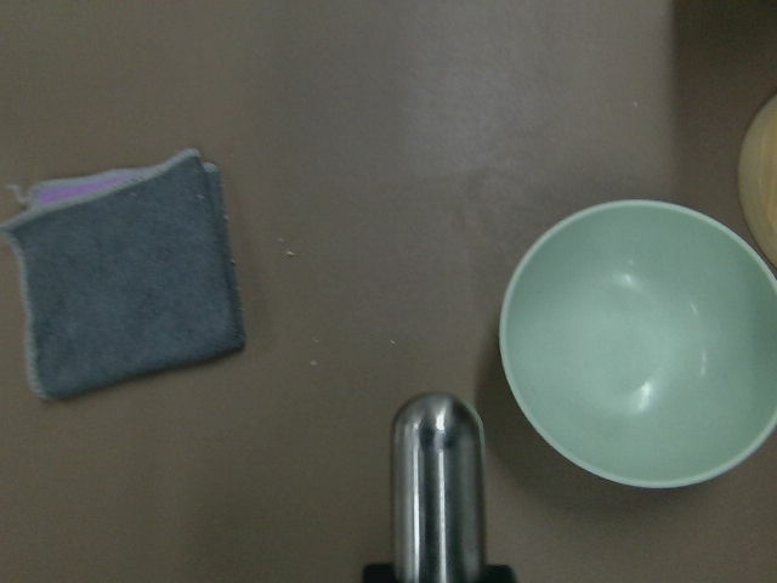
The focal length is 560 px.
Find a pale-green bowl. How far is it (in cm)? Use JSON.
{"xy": [637, 324], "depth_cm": 30.9}
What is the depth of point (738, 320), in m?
0.28
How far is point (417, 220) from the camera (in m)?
0.33
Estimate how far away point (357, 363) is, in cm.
32.0
